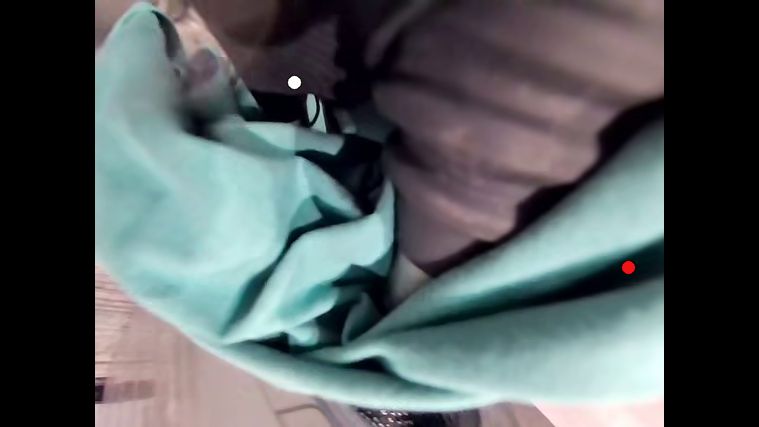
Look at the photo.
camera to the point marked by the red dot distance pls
1.6in
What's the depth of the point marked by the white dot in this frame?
2.9in
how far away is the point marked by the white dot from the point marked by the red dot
3.3in
